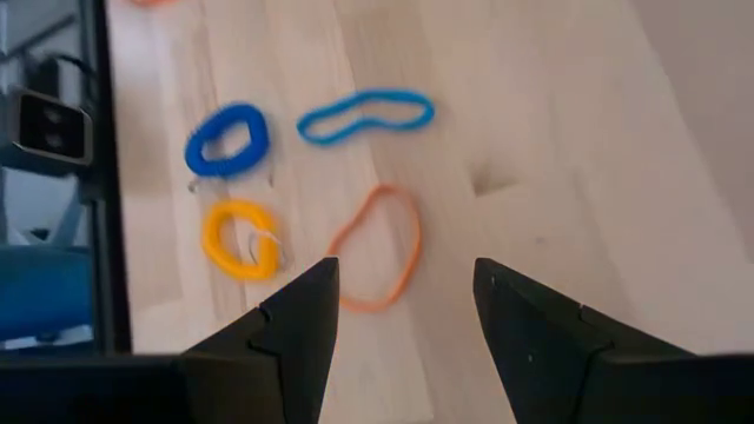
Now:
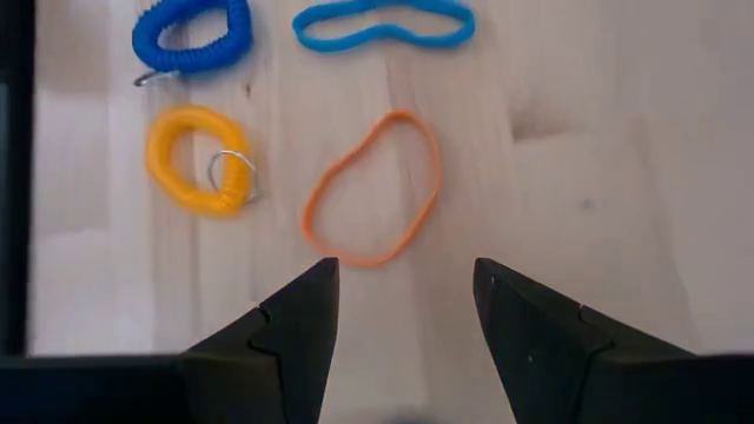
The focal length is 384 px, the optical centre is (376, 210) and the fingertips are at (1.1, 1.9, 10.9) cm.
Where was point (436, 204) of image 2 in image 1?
[421, 255]
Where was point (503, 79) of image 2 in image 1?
[463, 147]
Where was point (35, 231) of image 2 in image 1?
[131, 307]
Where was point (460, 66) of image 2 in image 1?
[427, 142]
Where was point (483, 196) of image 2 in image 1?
[457, 243]
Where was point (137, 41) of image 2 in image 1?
[187, 157]
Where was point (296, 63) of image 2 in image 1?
[303, 156]
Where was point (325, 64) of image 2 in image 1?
[325, 154]
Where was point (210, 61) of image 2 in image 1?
[240, 165]
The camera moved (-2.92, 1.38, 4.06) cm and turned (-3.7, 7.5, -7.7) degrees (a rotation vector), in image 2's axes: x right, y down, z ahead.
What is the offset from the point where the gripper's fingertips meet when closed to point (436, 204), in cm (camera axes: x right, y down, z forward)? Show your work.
Same point in image 1: (421, 255)
Lens distortion: small
With the camera's turn undone = (421, 255) rotated by (3.7, -7.5, 7.7) degrees = (366, 232)
Disparity in x = 366 - 436 = -70 px
Pixels from centre = 366 - 376 = -10 px
Depth = (focal length * move right - pixels from centre * move ahead) / disparity = (384 * (-2.92) - (-10) * 4.06) / (-70) = (-1121.28 - (-40.6)) / (-70) = -1080.68 / (-70) = 15.4 cm
Right of the camera = (x - centre x) * depth / focal length = (436 - 376) * 15.4 / 384 = 2.4 cm
Down from the camera = (y - centre y) * depth / focal length = (204 - 210) * 15.4 / 384 = -0.2 cm
Offset = (right, down, depth) - fingertips = (2.4, -0.2, 15.4) - (1.1, 1.9, 10.9) = (1.3, -2.1, 4.5) cm
Is that point where the fingertips would close? no
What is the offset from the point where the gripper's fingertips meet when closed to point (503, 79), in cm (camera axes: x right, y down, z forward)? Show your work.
Same point in image 1: (463, 147)
Lens distortion: small
With the camera's turn undone = (463, 147) rotated by (3.7, -7.5, 7.7) degrees = (421, 132)
Disparity in x = 421 - 503 = -82 px
Pixels from centre = 421 - 376 = 45 px
Depth = (focal length * move right - pixels from centre * move ahead) / disparity = (384 * (-2.92) - 45 * 4.06) / (-82) = (-1121.28 - 182.7) / (-82) = -1303.98 / (-82) = 15.9 cm
Right of the camera = (x - centre x) * depth / focal length = (503 - 376) * 15.9 / 384 = 5.3 cm
Down from the camera = (y - centre y) * depth / focal length = (79 - 210) * 15.9 / 384 = -5.4 cm
Offset = (right, down, depth) - fingertips = (5.3, -5.4, 15.9) - (1.1, 1.9, 10.9) = (4.2, -7.3, 5.0) cm
Is that point where the fingertips would close? no
